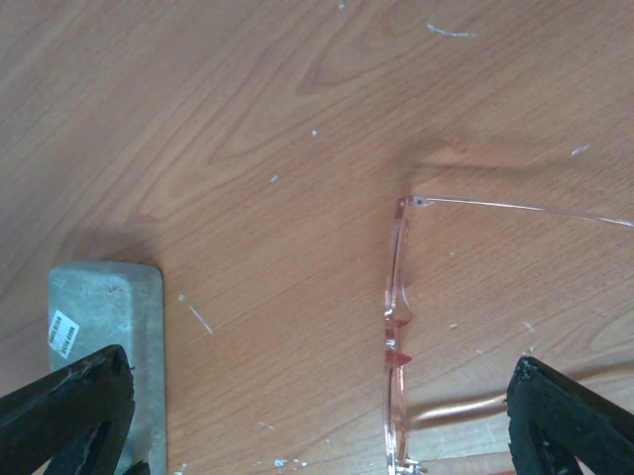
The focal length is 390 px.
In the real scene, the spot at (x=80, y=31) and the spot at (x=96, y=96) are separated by 0.045 metres, point to point.
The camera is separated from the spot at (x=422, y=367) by 0.216 metres.
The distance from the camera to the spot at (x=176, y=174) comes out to 0.248 metres.
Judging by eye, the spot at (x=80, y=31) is 0.258 metres from the camera.
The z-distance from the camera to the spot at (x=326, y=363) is 0.232 metres.
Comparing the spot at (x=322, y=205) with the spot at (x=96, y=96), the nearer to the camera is the spot at (x=322, y=205).
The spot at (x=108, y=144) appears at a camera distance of 0.261 metres.
